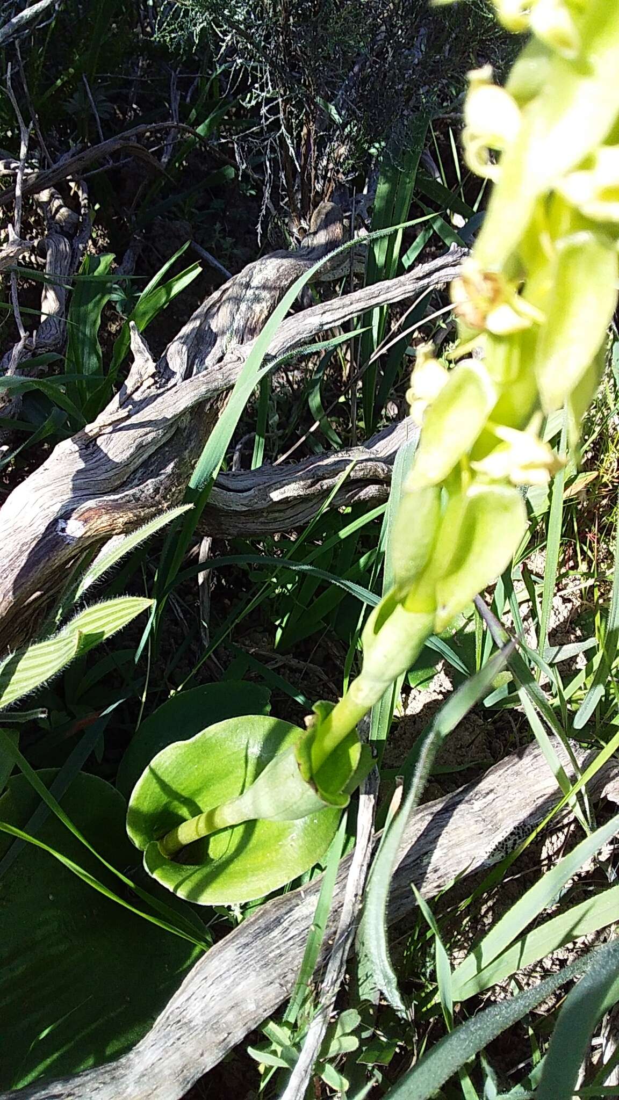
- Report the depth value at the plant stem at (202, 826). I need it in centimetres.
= 34.3
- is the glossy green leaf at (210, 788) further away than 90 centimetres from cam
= no
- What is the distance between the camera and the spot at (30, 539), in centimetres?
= 36.6
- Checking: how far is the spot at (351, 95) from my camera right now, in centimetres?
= 50.7
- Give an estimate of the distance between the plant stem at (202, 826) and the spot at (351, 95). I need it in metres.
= 0.347
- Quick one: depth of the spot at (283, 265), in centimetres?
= 49.6
